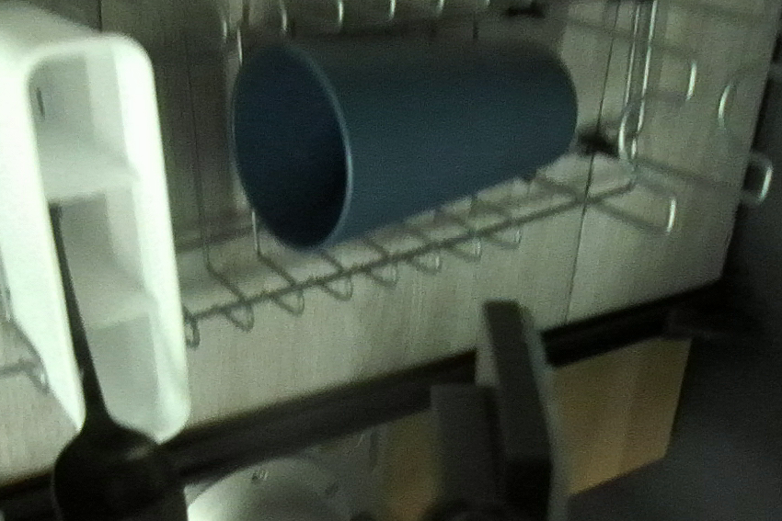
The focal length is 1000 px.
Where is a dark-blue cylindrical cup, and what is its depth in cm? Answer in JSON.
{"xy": [402, 135], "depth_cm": 40.2}
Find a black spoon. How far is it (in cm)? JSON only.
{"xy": [121, 498], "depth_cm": 32.0}
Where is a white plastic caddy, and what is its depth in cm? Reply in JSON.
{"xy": [156, 230], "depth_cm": 35.3}
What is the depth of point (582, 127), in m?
0.590
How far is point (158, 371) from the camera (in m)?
0.380
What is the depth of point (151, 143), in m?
0.335
